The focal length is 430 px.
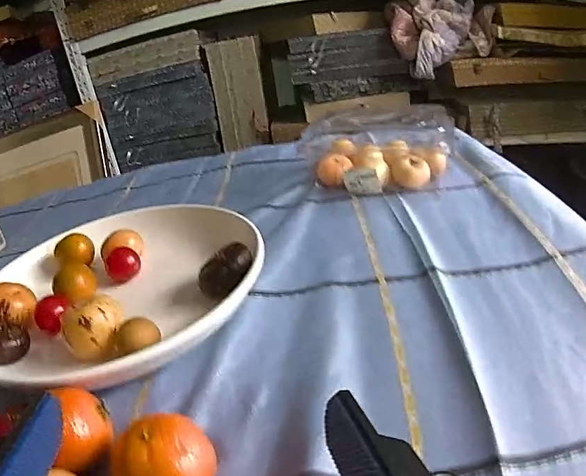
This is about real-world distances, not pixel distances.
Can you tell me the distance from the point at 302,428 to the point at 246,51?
4.319 ft

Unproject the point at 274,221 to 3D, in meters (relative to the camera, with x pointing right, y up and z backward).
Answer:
(-0.018, 0.017, -0.429)

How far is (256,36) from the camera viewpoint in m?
1.300

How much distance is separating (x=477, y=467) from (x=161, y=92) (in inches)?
55.62

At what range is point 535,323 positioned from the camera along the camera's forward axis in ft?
0.813

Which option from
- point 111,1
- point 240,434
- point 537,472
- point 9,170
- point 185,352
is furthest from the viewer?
point 9,170

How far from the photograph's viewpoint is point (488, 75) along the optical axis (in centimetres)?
115.2

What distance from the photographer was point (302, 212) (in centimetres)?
43.9

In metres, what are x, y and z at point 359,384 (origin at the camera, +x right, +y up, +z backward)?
(0.039, -0.079, -0.227)

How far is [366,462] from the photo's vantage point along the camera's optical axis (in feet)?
0.282

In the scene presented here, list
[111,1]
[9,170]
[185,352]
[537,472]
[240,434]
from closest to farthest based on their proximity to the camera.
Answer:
[537,472] < [240,434] < [185,352] < [111,1] < [9,170]

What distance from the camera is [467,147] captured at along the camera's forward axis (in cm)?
54.9

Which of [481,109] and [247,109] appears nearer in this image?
[481,109]

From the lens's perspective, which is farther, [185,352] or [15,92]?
[15,92]

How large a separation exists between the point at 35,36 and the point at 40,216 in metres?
1.327

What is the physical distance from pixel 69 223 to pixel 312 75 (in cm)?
98.3

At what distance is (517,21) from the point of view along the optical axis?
3.651 ft

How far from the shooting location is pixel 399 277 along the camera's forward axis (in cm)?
31.4

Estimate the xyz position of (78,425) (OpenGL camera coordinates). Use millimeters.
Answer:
(-100, -89, -173)

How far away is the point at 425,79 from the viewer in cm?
120.4

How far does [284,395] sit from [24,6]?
197.7 centimetres

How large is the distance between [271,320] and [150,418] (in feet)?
0.425

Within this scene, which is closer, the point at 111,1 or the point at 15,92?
the point at 111,1
